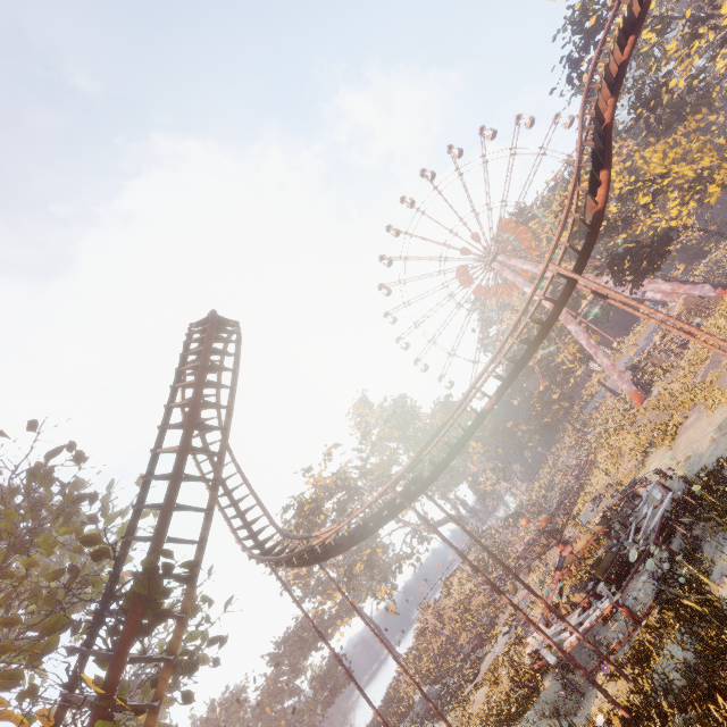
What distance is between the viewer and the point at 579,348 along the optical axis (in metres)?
63.4

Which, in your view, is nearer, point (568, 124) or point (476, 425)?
point (476, 425)

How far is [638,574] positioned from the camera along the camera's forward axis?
16359mm

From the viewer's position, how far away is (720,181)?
107ft

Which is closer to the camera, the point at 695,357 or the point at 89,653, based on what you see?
the point at 89,653

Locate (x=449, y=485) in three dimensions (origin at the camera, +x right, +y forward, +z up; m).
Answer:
(16.97, 71.94, -24.17)

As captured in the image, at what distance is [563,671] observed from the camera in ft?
51.8

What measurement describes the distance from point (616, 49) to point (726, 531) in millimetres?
19702

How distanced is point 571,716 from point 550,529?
695 cm

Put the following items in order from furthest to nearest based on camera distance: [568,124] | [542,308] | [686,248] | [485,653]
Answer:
[542,308]
[686,248]
[568,124]
[485,653]

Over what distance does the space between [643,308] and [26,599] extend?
20.4 m

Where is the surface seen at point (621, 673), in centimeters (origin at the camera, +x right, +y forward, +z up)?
(846, 1190, -1013)

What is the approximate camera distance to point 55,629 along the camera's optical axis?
27.5 ft

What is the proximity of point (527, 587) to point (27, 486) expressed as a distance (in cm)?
1715

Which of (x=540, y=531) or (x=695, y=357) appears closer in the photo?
(x=540, y=531)

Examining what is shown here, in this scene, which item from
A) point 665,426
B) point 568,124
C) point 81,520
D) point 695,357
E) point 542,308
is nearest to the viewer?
point 81,520

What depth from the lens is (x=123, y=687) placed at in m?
10.2

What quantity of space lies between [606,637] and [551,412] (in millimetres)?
58290

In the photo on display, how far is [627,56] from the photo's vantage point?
15859 millimetres

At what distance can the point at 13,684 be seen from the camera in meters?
9.45

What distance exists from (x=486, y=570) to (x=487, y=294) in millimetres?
38953

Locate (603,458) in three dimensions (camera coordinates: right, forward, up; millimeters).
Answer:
(26747, 40469, -10560)

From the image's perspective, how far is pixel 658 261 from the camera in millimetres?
34906
